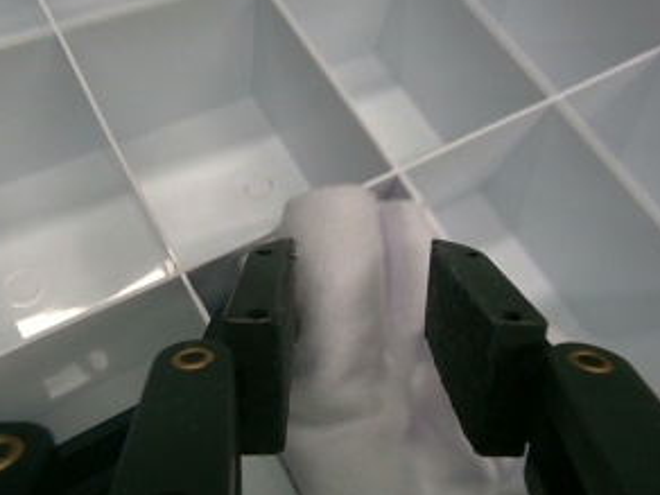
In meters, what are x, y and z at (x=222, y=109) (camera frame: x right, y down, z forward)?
(-0.043, -0.055, 0.194)

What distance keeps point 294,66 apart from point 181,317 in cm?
8.5

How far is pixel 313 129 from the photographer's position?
0.538 feet

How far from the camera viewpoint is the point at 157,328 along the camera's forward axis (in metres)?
0.130

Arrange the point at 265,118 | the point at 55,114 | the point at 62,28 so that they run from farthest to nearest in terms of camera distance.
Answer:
the point at 265,118, the point at 55,114, the point at 62,28

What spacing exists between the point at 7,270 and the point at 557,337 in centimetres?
19.1

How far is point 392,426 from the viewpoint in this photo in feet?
0.330

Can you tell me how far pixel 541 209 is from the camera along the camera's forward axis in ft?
0.573

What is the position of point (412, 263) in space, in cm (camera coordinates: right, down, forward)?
(1.8, 0.4, 10.8)

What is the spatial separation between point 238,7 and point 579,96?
0.114 m

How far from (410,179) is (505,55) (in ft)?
0.193

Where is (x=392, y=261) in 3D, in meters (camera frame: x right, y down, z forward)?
(0.013, 0.003, 0.107)

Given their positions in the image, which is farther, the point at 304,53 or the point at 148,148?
the point at 148,148

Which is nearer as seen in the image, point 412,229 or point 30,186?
point 412,229

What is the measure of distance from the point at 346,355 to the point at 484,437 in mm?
28

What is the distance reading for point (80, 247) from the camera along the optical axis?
163 millimetres

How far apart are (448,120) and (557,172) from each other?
5.2cm

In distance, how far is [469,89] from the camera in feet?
0.591

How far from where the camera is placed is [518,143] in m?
0.169

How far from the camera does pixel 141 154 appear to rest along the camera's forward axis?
0.593 ft

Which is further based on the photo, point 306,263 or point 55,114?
point 55,114

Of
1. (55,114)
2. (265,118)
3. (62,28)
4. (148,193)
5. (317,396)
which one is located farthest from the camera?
(265,118)

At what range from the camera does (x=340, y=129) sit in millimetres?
147
